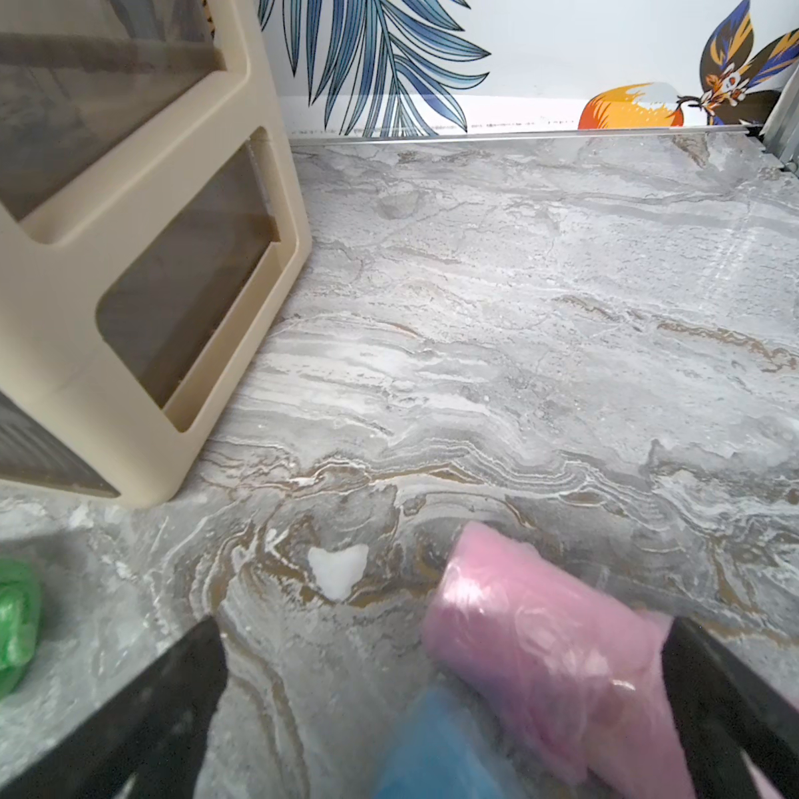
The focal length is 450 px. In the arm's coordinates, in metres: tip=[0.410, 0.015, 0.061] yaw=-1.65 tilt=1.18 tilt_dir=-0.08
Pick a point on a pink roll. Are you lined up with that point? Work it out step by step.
Pink roll: at (559, 656)
Going straight down, the gripper lands at: (449, 693)
Error right in the image ~ 0.030 m
Error up in the image ~ 0.004 m
Image right, in the arm's axes = (cos(yaw), sin(yaw)) = (cos(-1.65), sin(-1.65)) = (-0.079, -0.997)
Image up, in the arm's axes = (-sin(yaw), cos(yaw)) = (0.997, -0.079)
Move = error right * image right + error up * image up = 0.030 * (-0.079, -0.997) + 0.004 * (0.997, -0.079) = (0.002, -0.030) m
New position = tip + move = (0.410, 0.015) + (0.002, -0.030) = (0.412, -0.015) m
Distance to move = sqrt(0.002**2 + (-0.030)**2) = 0.030 m
Lined up (within 0.02 m)? 0.030 >= 0.02, so no
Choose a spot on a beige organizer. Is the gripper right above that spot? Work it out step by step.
Beige organizer: at (71, 226)
Going straight down, the gripper lands at: (449, 693)
Error right in the image ~ -0.100 m
Error up in the image ~ 0.080 m
Image right, in the arm's axes = (cos(yaw), sin(yaw)) = (cos(-1.65), sin(-1.65)) = (-0.079, -0.997)
Image up, in the arm's axes = (-sin(yaw), cos(yaw)) = (0.997, -0.079)
Move = error right * image right + error up * image up = -0.100 * (-0.079, -0.997) + 0.080 * (0.997, -0.079) = (0.088, 0.093) m
New position = tip + move = (0.410, 0.015) + (0.088, 0.093) = (0.498, 0.108) m
Distance to move = sqrt(0.088**2 + 0.093**2) = 0.128 m
Lined up (within 0.02 m)? 0.128 >= 0.02, so no
